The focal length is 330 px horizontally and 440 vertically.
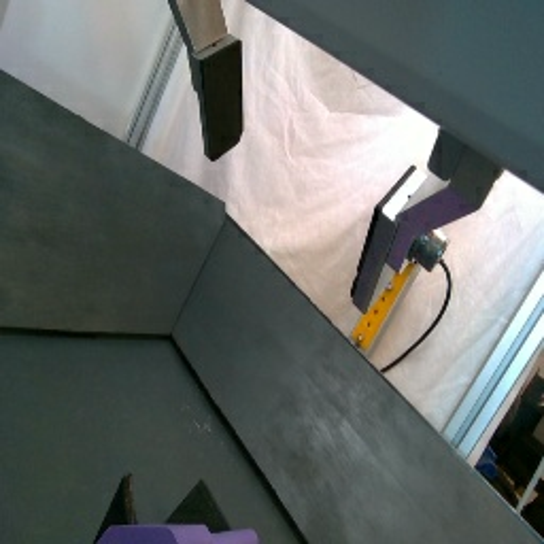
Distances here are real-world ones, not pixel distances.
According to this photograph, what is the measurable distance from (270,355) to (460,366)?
0.292 metres

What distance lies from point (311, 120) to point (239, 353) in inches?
17.52

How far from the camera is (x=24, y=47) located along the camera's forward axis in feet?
2.304

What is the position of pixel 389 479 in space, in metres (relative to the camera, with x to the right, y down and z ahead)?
(0.153, 0.190, 0.407)

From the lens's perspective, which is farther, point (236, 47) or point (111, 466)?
point (111, 466)

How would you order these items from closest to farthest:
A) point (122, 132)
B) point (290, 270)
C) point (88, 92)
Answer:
point (290, 270) < point (88, 92) < point (122, 132)

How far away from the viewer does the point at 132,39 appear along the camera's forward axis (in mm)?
871

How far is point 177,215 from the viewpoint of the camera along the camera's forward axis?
21.57 inches

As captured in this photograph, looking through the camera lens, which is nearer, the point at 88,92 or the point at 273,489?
the point at 273,489

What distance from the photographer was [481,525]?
1.252ft

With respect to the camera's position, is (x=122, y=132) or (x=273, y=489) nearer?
(x=273, y=489)

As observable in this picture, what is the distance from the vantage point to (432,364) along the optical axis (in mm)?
531

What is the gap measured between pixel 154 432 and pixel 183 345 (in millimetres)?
148

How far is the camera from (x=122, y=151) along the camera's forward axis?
46.9 centimetres

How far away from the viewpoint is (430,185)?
10.0cm

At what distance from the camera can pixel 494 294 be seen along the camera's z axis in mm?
498

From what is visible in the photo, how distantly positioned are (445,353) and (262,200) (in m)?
0.424

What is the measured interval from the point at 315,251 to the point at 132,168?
0.343m

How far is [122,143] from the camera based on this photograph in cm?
47.0

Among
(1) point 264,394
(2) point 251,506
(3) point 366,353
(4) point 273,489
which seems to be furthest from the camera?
(3) point 366,353

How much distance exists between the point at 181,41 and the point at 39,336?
2.591ft

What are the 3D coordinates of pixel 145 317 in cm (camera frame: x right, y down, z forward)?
(-17.2, 4.7, 47.6)

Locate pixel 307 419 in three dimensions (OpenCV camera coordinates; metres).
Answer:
(0.056, 0.146, 0.445)
